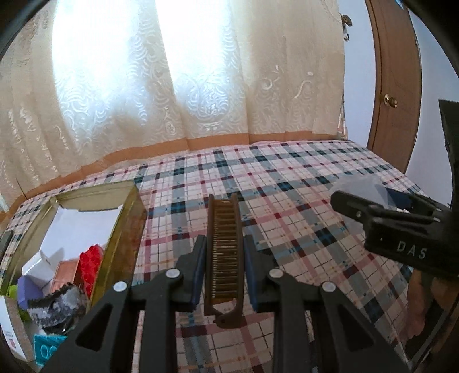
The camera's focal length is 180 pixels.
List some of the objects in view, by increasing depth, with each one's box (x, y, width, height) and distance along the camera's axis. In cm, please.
1. gold storage box: [0, 180, 147, 126]; 12.9 cm
2. red bumpy toy: [79, 244, 24, 54]; 13.5 cm

